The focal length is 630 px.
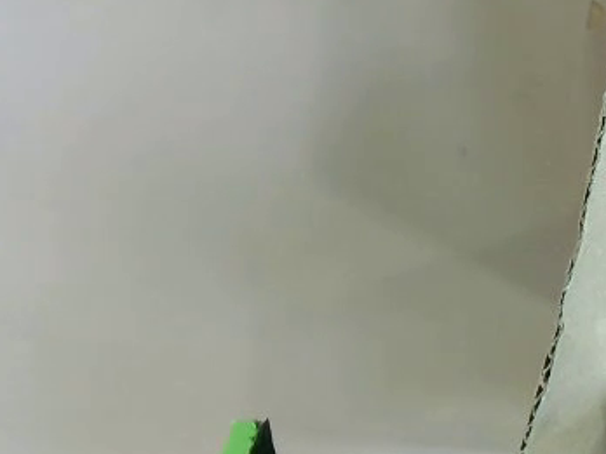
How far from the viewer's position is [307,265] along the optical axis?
11.28 inches

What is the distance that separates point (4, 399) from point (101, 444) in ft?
0.212

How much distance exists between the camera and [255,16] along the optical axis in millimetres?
258

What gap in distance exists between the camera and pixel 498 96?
255 mm

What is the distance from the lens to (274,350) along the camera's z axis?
30.1 centimetres

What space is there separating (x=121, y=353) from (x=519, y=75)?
233 mm

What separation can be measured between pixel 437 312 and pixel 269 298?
0.258ft

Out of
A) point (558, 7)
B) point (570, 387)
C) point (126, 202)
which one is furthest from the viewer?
point (126, 202)

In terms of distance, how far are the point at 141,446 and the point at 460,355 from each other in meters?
0.179

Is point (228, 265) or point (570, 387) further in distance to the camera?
point (228, 265)

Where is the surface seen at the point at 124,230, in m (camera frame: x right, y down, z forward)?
(-0.085, 0.001, 0.292)

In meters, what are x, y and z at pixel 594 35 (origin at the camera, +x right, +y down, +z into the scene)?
(0.122, -0.083, 0.242)

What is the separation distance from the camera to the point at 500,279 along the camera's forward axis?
278 millimetres

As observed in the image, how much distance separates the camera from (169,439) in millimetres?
325

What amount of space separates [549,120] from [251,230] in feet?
0.460

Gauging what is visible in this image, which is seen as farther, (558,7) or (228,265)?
(228,265)

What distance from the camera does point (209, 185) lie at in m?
0.281

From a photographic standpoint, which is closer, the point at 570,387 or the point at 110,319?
the point at 570,387

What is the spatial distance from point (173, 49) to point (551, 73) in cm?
16.3

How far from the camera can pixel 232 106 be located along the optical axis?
0.270m

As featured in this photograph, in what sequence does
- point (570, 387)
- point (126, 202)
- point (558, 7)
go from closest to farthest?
point (570, 387)
point (558, 7)
point (126, 202)

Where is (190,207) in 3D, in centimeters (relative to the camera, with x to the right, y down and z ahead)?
(-5.1, -0.9, 28.5)

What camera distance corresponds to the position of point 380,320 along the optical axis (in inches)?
11.43
